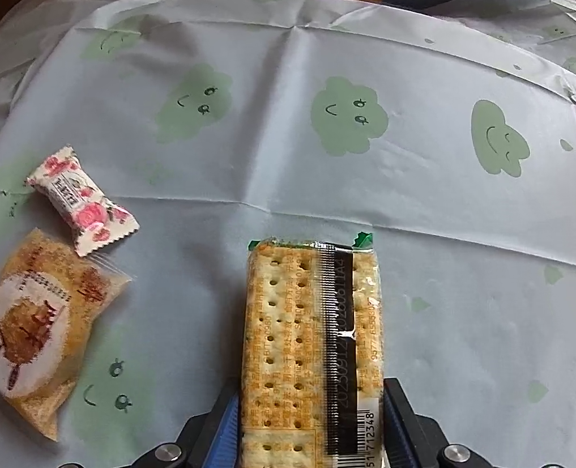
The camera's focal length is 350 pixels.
Q1. How far off is the bench seen at (432,181) from whoever took this picture? Report lengths in cm. Number only.
A1. 17.4

Q2. What distance separates the spot at (449,18) from the camera? Report lengths in cm. Number only.
A2. 53.1

Q3. Depth of the spot at (253,403) from the viewer? Report lengths in cm. Number only.
A3. 9.6

Q4. camera to the spot at (180,171) longer than camera to the spot at (33,265)? True or false?
A4. true

